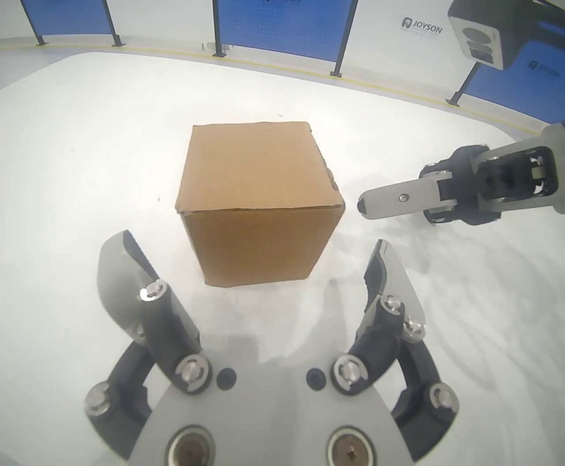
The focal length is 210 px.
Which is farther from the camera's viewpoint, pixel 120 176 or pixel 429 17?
pixel 429 17

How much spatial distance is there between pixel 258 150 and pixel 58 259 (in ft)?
0.578

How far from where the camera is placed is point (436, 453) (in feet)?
0.356

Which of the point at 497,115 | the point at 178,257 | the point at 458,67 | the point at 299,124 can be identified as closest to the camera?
the point at 299,124

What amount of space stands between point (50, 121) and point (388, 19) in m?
3.001

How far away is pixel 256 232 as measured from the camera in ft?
0.364

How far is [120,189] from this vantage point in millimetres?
204

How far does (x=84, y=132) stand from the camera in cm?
25.8

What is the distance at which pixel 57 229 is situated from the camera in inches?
6.70

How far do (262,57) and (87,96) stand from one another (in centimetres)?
290.8

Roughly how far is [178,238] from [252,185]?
10.5 cm

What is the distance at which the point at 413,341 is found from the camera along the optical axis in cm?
7.6

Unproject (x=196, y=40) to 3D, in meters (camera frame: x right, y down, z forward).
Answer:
(-0.975, -2.390, 2.497)

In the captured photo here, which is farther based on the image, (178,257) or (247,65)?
(247,65)

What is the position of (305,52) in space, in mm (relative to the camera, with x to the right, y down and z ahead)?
(362, -2094, 2372)

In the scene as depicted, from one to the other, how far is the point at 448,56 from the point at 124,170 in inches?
129.35

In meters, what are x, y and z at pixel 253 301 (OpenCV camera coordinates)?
(-0.015, 0.050, 0.153)

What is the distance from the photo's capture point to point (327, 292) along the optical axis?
0.163m

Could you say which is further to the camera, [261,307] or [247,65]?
[247,65]

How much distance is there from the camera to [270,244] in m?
0.121

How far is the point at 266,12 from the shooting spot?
2.133 metres

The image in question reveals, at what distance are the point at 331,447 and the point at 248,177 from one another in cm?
10.4

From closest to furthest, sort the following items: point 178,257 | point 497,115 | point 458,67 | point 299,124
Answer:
1. point 299,124
2. point 178,257
3. point 458,67
4. point 497,115
